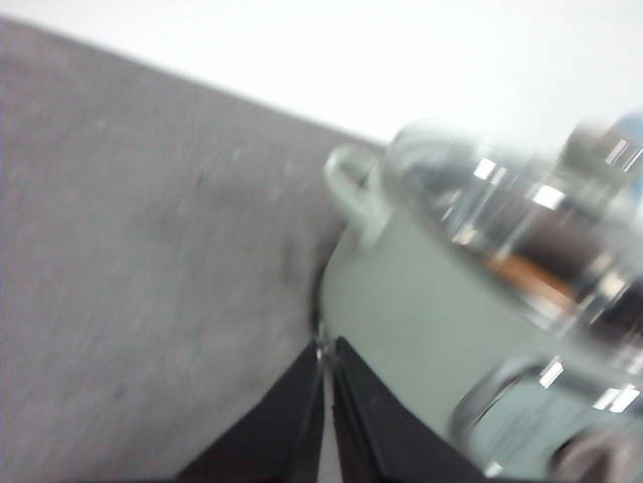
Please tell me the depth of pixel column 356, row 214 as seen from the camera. Around 265 millimeters.
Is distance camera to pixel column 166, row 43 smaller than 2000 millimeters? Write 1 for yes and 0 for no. 1
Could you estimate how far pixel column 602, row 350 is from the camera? Around 199 millimeters.
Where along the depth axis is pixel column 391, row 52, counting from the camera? Around 685 millimeters.
